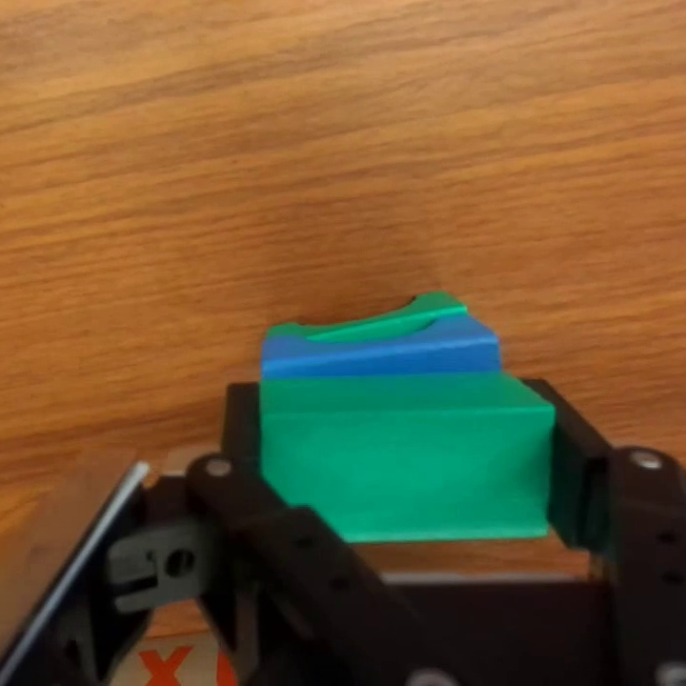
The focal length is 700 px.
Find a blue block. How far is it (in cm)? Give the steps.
Location: (378, 357)
Edges: (263, 348), (497, 341)
Size in the image = √((497 − 263)² + (348 − 341)²) = 234 px
True size ≈ 6.3 cm
Distance = focal length × true size ÷ size in the image = 700 × 6.3 ÷ 234 = 18.8 cm
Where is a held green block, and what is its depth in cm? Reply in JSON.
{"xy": [412, 473], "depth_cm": 14.4}
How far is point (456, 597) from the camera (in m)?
0.092
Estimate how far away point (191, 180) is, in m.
0.223
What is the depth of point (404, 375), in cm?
17.5
